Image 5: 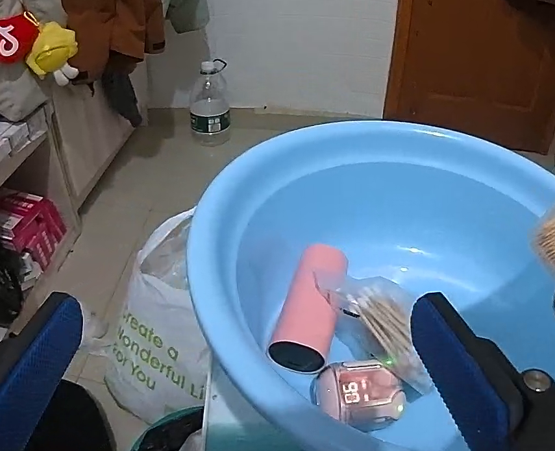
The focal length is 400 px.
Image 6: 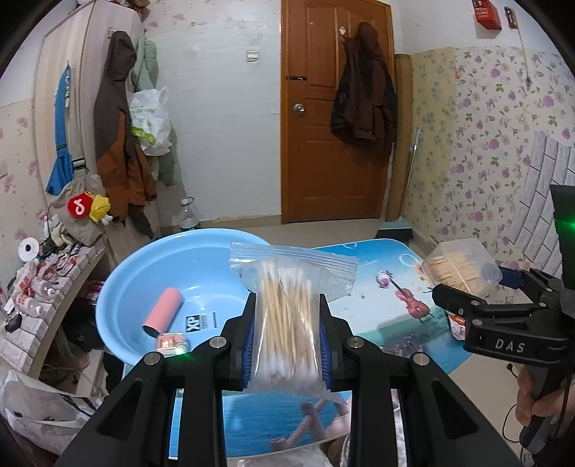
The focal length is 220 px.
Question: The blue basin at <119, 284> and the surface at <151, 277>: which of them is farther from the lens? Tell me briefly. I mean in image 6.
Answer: Farther: the surface at <151, 277>

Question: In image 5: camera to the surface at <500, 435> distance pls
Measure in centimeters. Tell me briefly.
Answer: 6 centimeters, roughly.

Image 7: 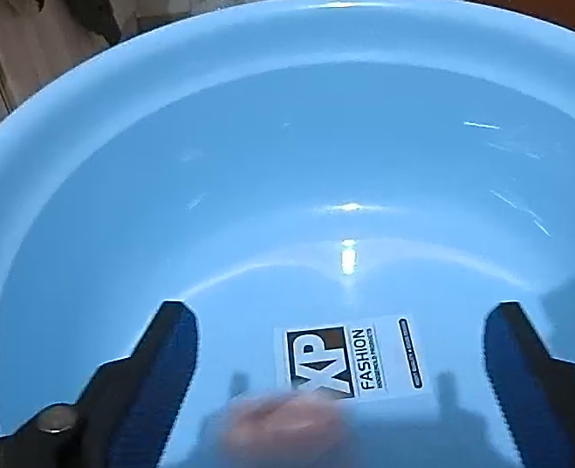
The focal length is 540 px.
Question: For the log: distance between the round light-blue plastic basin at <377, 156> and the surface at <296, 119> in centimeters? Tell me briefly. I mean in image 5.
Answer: roughly 139 centimeters

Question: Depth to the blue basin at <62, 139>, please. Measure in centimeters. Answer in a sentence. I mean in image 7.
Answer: I'd estimate 18 centimeters.

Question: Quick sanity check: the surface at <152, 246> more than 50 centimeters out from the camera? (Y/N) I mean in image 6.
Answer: N

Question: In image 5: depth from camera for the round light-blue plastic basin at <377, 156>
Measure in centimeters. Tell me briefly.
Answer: 29 centimeters, roughly.

